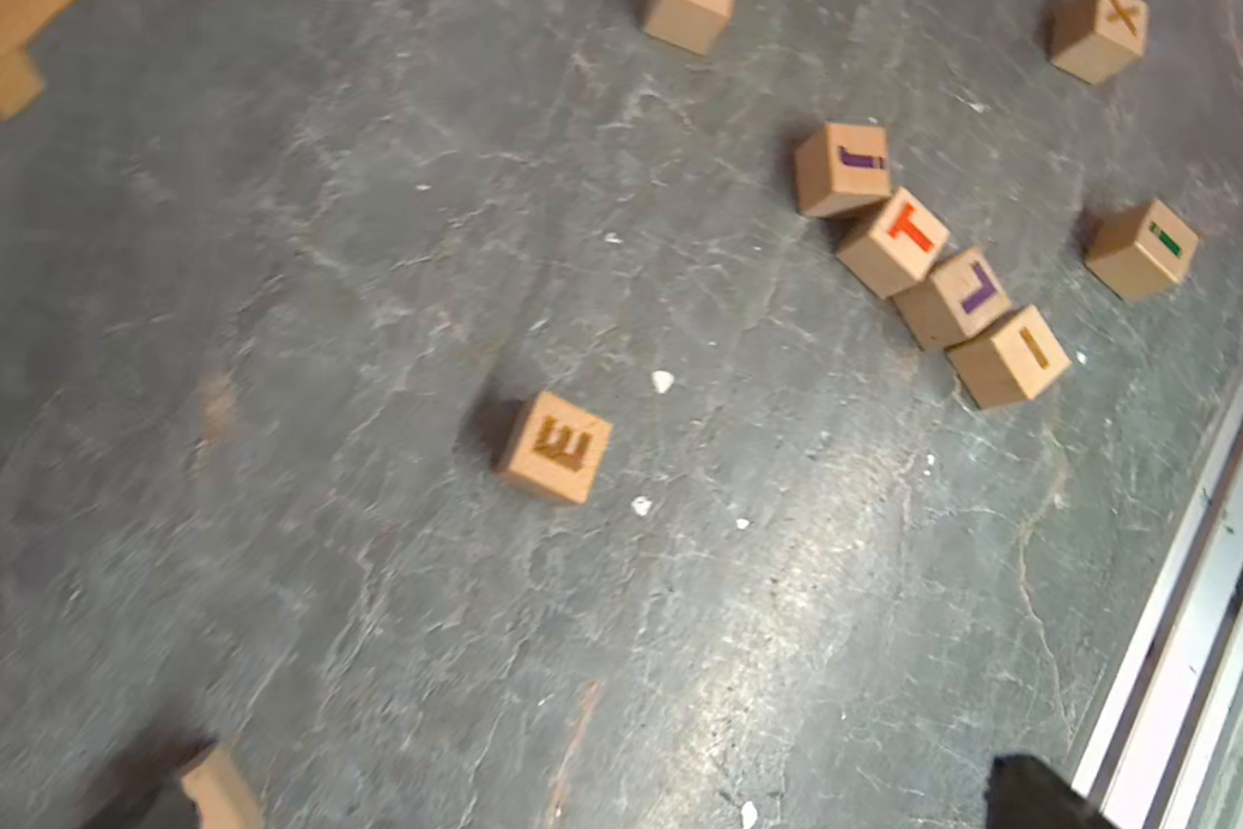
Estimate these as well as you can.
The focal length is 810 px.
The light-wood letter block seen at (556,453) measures 3.2 cm across.
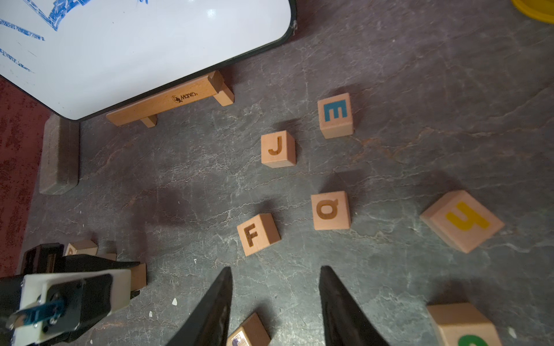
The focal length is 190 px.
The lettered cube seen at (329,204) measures 3.0 cm across.
